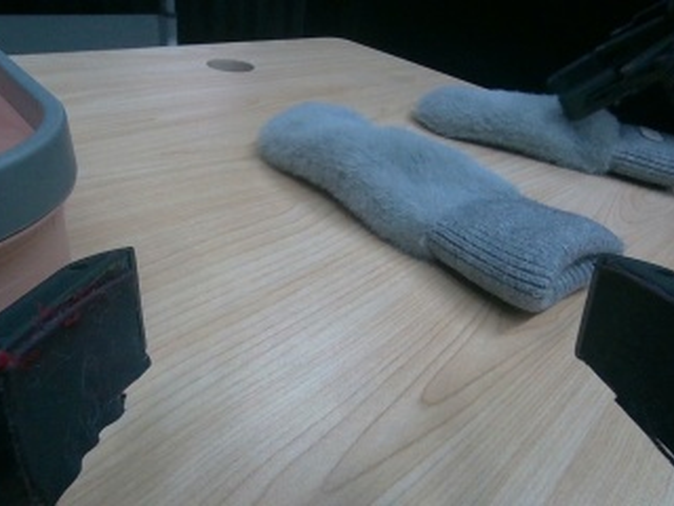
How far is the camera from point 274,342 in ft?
0.578

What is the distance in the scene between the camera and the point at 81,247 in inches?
7.98

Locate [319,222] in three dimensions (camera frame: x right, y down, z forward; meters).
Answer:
(-0.010, -0.017, 0.254)

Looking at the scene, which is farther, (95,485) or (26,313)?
(95,485)

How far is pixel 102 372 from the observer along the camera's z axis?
0.073 m

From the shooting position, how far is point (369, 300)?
0.207 meters

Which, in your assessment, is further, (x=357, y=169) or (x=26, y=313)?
(x=357, y=169)

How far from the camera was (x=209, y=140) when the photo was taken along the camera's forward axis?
32.0 centimetres

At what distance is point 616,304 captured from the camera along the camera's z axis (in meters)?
0.084

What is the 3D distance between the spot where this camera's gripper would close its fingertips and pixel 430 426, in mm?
74

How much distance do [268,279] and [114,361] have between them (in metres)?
0.131

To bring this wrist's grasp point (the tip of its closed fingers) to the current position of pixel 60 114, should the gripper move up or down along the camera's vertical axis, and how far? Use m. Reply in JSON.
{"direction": "up", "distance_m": 0.039}

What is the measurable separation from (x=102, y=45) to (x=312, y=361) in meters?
1.724

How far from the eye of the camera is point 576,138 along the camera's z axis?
36.8 centimetres

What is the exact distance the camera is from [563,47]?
61.0 centimetres

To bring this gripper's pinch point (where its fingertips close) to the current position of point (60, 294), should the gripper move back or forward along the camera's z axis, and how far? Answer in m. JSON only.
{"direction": "back", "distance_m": 0.048}

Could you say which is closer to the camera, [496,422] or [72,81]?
[496,422]

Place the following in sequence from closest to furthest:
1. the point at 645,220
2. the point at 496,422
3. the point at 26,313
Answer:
the point at 26,313, the point at 496,422, the point at 645,220

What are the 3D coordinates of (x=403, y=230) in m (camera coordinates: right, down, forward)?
(0.034, -0.011, 0.237)

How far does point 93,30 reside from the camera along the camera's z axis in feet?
4.800

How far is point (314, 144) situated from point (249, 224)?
6.5 centimetres

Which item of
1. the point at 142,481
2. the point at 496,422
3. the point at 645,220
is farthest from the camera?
the point at 645,220

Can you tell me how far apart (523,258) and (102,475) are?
17.5 cm

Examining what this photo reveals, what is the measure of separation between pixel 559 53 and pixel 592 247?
51.1 cm

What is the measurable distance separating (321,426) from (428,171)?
16.2 centimetres

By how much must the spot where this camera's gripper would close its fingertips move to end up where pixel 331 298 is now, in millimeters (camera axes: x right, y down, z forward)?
(-8, 14, 91)

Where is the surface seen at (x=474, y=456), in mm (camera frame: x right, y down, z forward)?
(45, 66, 151)
